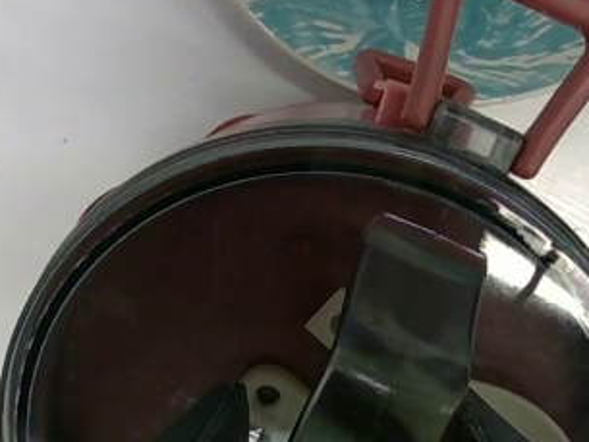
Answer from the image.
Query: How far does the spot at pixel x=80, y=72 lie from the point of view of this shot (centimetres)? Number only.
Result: 32.8
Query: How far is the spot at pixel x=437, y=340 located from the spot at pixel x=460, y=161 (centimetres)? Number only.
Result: 3.6
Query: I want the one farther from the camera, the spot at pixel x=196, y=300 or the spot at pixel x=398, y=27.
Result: spot at pixel x=398, y=27
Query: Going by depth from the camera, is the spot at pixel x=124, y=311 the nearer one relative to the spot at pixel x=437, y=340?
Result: no
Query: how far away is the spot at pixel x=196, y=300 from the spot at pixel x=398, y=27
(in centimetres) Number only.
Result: 17.3
